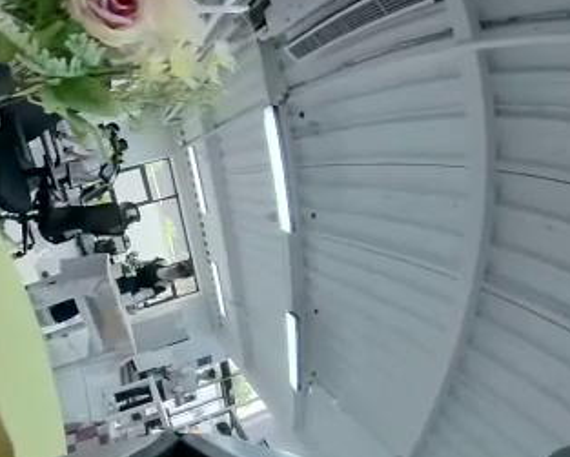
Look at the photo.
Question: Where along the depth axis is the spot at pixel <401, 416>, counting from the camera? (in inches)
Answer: 102.4 inches

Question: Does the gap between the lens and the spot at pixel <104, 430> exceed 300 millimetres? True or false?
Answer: True

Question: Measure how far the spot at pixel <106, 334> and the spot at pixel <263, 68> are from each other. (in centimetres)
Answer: 308.9 centimetres

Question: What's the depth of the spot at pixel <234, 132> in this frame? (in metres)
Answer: 4.411 metres

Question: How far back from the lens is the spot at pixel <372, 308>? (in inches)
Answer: 113.3 inches

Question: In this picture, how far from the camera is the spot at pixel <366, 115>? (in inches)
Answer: 99.2 inches

